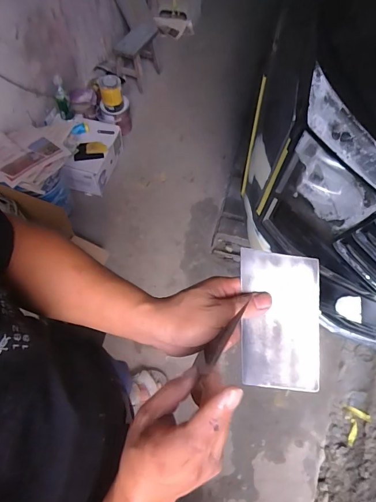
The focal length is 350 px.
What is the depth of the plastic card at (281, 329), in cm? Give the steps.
Opposite edges: (280, 254), (280, 389)
True size ≈ 13.3 cm
Size in pixels = 389 - 254 = 135 px
Depth = focal length · true size / size in pixels = 350 · 13.3 / 135 = 34.5 cm
